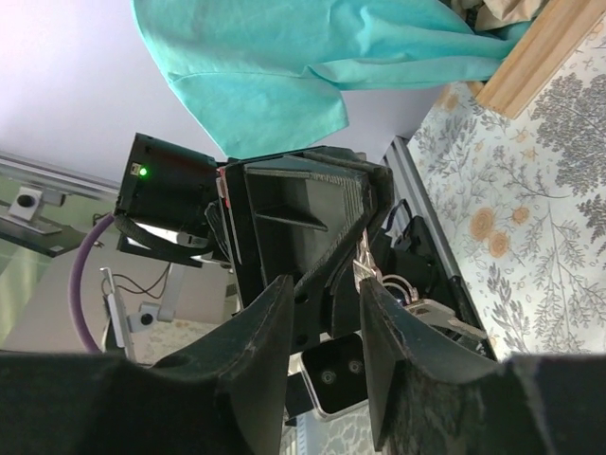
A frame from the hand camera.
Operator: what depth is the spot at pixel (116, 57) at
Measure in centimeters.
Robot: 62.5 centimeters
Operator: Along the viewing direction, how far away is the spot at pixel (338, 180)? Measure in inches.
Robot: 5.6 inches
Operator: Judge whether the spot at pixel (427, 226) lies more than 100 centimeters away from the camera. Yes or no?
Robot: No
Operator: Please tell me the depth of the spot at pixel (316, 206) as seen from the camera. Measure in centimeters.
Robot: 16.8 centimeters
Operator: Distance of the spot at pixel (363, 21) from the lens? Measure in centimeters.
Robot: 45.5 centimeters
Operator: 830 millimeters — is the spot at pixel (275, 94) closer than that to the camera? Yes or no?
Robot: Yes
